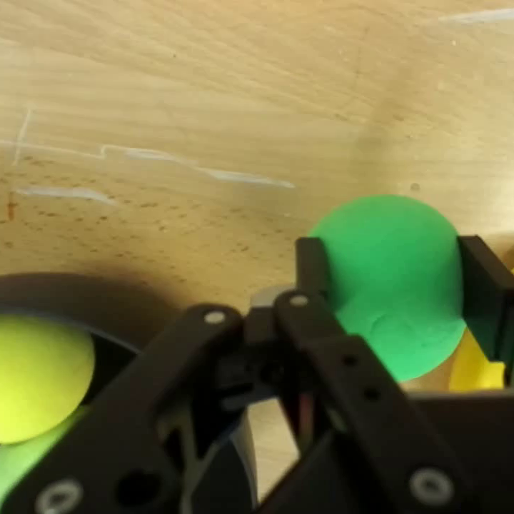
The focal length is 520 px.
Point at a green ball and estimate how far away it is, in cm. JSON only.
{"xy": [387, 315], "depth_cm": 15.2}
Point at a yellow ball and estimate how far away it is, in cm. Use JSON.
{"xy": [8, 378], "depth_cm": 19.1}
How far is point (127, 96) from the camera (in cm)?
20.1
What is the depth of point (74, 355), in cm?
20.5
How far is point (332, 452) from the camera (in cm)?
8.2
